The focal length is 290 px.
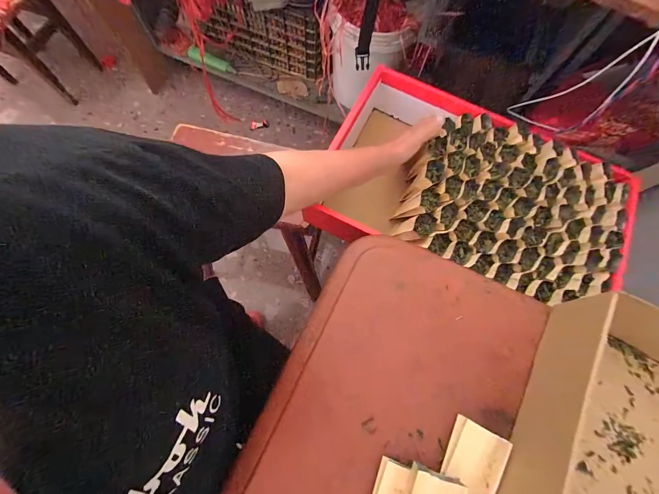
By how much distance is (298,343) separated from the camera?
0.366 metres

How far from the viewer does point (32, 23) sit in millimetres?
1040

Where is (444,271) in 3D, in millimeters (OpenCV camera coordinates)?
(149, 32, 380)

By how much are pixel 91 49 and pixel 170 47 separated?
32.1 centimetres

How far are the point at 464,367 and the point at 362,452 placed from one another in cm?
15.0

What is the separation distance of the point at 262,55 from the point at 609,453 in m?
1.365

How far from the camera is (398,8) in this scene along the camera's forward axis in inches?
33.04

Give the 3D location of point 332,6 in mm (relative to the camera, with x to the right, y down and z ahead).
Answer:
(9, -712, 869)

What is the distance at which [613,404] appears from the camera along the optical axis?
32.2 centimetres

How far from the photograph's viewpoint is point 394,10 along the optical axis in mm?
845

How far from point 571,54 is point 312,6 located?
2.259ft

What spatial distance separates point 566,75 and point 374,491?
0.855 m

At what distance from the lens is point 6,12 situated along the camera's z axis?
0.854m

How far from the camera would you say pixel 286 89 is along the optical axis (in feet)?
3.748

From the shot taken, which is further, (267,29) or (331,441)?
(267,29)

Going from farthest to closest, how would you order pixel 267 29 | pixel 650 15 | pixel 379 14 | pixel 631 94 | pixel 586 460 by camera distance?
1. pixel 267 29
2. pixel 379 14
3. pixel 631 94
4. pixel 650 15
5. pixel 586 460

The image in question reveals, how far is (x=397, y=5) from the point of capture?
835 mm

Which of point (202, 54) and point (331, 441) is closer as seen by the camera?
point (331, 441)

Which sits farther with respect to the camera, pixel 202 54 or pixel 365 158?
pixel 202 54

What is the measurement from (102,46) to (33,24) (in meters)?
0.193

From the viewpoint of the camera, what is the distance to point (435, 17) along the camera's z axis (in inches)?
29.43

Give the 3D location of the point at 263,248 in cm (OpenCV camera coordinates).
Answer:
(-24.3, 0.5, 108.5)

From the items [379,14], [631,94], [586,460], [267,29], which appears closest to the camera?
[586,460]
